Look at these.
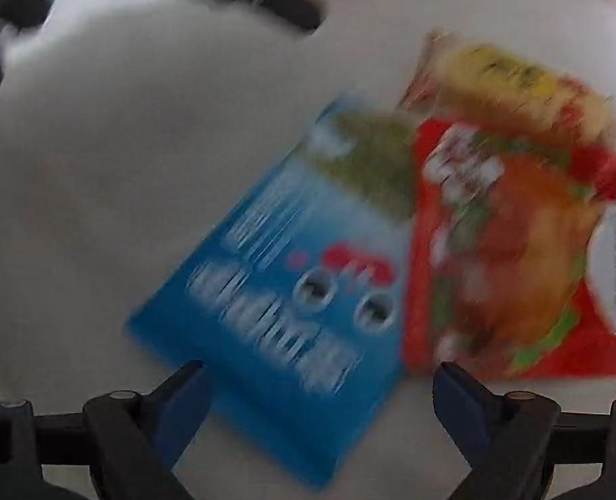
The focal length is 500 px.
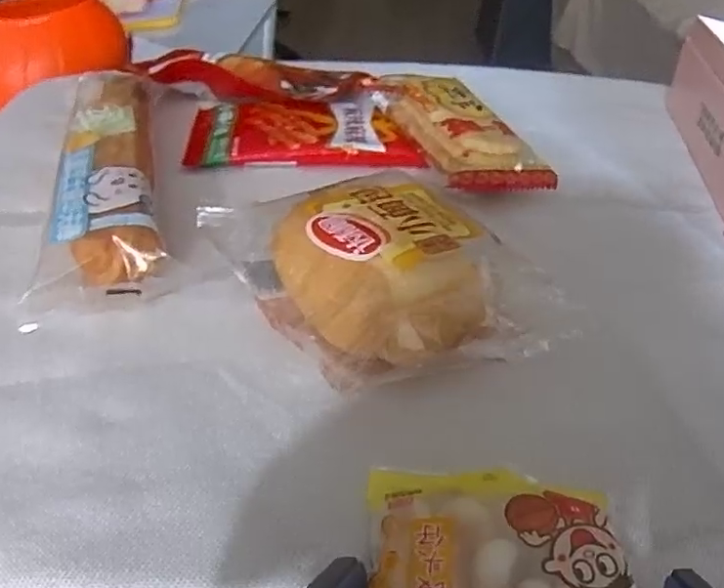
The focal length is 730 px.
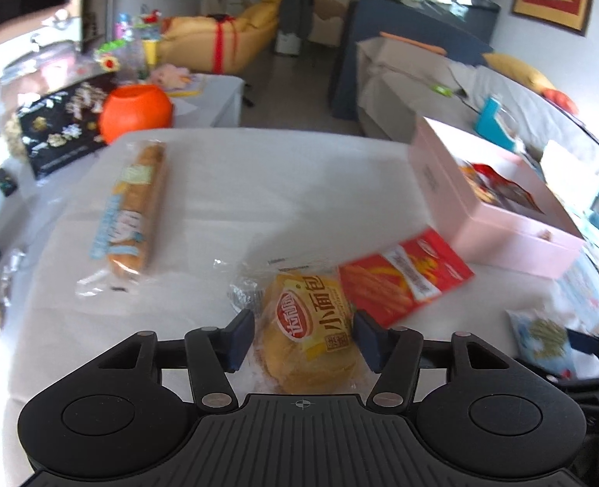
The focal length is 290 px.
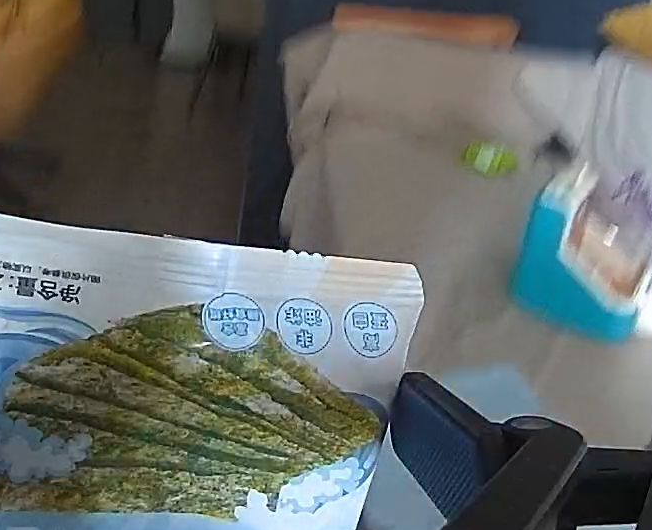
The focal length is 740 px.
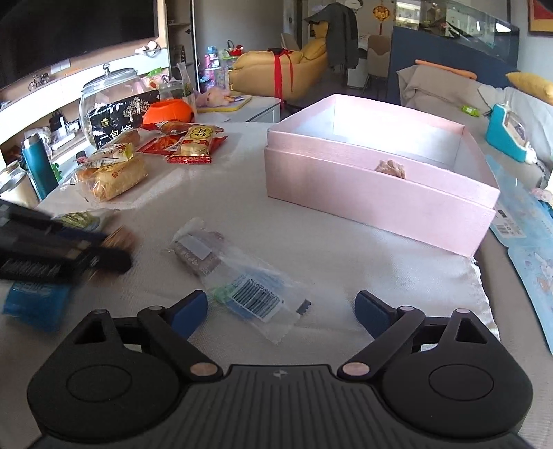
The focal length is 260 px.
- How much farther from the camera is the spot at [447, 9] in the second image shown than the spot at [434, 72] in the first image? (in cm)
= 234.7
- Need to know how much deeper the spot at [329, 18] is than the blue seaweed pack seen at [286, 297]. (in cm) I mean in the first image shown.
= 8.8
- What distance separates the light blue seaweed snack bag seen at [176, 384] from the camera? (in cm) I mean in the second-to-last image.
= 12.0
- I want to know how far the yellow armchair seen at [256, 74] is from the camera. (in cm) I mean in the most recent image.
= 152.4
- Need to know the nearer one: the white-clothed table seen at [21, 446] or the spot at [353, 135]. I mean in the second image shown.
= white-clothed table seen at [21, 446]
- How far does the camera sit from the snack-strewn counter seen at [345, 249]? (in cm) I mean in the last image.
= 19.0
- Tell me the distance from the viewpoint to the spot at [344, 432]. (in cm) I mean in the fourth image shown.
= 12.8
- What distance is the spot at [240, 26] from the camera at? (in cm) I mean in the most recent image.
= 291.6
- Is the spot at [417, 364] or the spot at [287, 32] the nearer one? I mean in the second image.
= spot at [417, 364]
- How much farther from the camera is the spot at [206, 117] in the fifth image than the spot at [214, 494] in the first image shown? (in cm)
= 68.8
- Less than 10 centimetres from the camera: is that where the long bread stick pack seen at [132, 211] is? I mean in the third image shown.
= No
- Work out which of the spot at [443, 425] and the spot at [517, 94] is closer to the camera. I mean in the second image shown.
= spot at [443, 425]
